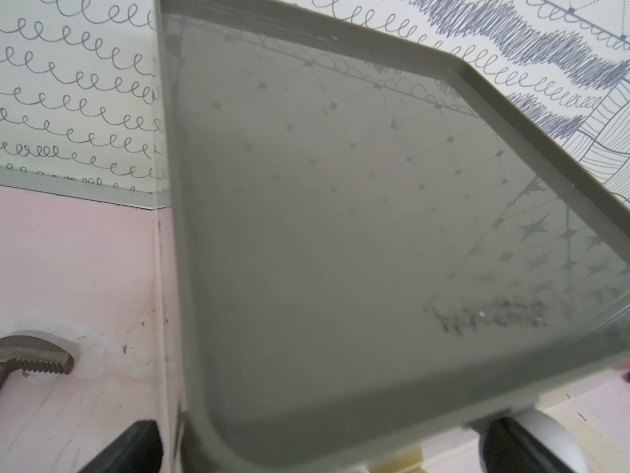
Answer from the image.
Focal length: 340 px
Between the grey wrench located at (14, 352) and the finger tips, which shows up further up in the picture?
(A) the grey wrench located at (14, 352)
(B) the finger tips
A
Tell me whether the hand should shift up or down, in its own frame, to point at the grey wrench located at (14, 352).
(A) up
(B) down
B
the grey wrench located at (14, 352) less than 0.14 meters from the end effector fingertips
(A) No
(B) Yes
A
